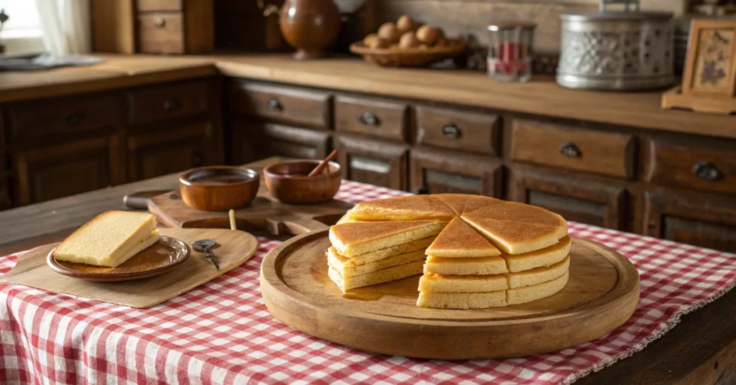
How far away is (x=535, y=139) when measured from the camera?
2738 mm

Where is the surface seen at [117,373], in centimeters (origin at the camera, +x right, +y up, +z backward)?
(-32, -23, -112)

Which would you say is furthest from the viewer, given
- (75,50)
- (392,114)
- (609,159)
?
(75,50)

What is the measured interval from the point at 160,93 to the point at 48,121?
19.9 inches

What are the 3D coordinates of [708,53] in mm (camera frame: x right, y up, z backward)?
(968, 396, -2484)

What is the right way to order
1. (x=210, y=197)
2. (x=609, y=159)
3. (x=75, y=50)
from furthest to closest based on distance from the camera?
(x=75, y=50) → (x=609, y=159) → (x=210, y=197)

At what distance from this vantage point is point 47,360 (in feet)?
3.94

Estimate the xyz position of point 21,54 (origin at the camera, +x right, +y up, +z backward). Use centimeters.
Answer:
(-144, 57, -363)

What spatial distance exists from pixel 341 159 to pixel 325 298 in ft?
7.26

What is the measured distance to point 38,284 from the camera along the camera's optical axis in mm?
1268

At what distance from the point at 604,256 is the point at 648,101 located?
4.62 ft

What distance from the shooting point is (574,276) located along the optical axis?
1240 mm

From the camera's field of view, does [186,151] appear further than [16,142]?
Yes

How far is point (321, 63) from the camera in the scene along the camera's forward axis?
11.8ft

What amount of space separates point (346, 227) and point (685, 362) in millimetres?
485

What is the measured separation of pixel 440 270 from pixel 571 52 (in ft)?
6.15

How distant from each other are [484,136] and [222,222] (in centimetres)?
144

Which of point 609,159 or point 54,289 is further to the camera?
point 609,159

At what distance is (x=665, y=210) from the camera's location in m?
2.52

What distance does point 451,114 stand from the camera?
2.94m

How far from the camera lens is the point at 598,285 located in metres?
1.21

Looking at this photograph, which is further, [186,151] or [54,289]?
[186,151]

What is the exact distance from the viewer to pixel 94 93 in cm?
320
